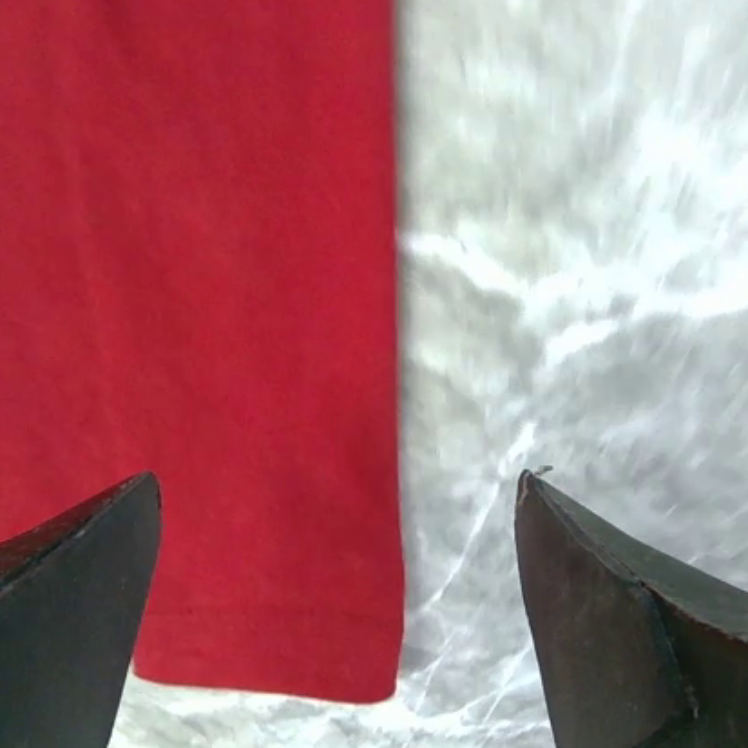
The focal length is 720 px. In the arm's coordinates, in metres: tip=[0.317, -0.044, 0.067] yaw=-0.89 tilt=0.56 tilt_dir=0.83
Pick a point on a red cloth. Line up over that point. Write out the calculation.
Red cloth: at (80, 207)
Spot straight below the gripper: (360, 405)
Error right in the image ≈ -0.075 m
Error up in the image ≈ 0.055 m
Image right, in the arm's axes = (cos(yaw), sin(yaw)) = (cos(-0.89), sin(-0.89)) = (0.629, -0.777)
Image up, in the arm's axes = (-sin(yaw), cos(yaw)) = (0.777, 0.629)
Move = error right * image right + error up * image up = -0.075 * (0.629, -0.777) + 0.055 * (0.777, 0.629) = (-0.004, 0.093) m
Target = tip + move = (0.317, -0.044) + (-0.004, 0.093) = (0.313, 0.049) m
Length of the move = sqrt((-0.004)^2 + 0.093^2) = 0.093 m
Lined up already (within 0.02 m)? 0.093 >= 0.02, so no
